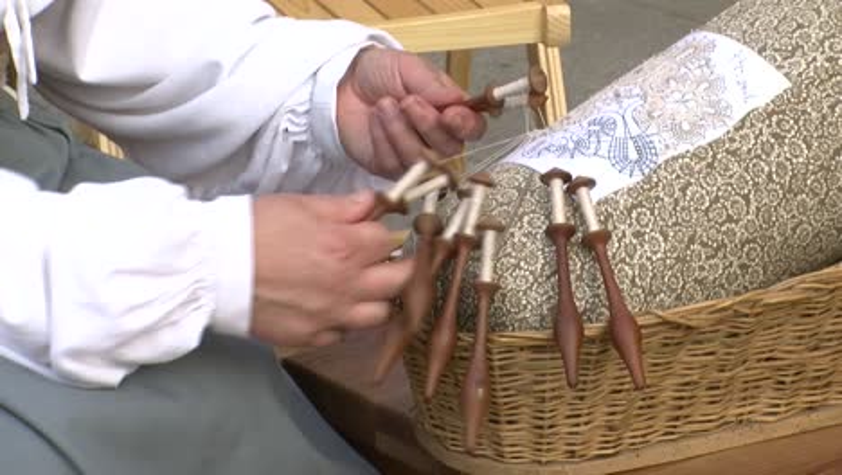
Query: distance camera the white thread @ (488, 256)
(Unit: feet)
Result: 5
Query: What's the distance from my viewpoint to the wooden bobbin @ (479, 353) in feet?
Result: 5
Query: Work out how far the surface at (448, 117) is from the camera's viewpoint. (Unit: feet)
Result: 5
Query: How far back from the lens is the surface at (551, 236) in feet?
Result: 5
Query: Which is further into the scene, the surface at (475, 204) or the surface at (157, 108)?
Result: surface at (157, 108)
